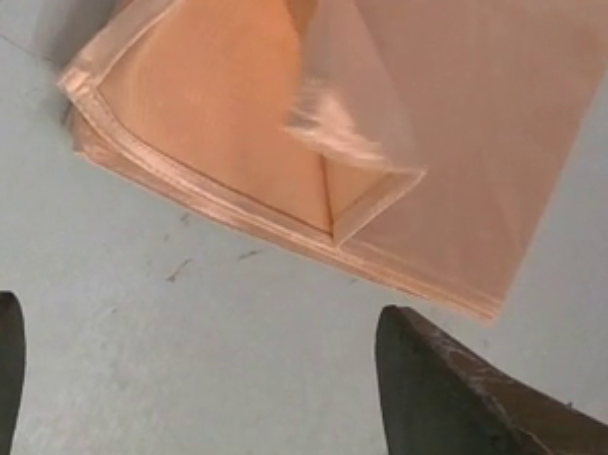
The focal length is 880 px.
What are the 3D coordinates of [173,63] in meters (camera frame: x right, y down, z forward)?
(-0.042, -0.052, 0.272)

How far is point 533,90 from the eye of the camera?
15.62 inches

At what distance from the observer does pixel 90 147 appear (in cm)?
26.4

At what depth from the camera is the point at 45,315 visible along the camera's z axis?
0.899 ft

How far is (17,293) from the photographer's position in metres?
0.264

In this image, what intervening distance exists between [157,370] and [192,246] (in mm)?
48

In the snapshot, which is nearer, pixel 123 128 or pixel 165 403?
pixel 123 128

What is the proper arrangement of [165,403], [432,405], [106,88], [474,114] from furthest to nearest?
1. [474,114]
2. [165,403]
3. [106,88]
4. [432,405]

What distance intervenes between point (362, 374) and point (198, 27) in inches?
7.30

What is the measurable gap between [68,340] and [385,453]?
0.198 m

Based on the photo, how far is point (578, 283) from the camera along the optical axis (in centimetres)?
49.0

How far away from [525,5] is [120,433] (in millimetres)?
239

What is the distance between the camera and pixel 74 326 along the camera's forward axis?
28.3 cm

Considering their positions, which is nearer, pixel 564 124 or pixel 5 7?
pixel 5 7

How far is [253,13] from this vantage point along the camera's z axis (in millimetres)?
286

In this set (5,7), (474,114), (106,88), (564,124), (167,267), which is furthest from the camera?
(564,124)

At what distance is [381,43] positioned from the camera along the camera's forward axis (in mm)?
330

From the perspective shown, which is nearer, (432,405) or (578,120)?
(432,405)

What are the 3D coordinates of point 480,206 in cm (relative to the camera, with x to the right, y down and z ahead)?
(7.6, -0.9, 39.4)

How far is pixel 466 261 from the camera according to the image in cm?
38.5

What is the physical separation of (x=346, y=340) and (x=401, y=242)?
0.166 ft

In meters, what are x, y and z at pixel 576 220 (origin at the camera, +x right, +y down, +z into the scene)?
(0.138, -0.004, 0.465)

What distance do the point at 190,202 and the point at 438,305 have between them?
0.155 m
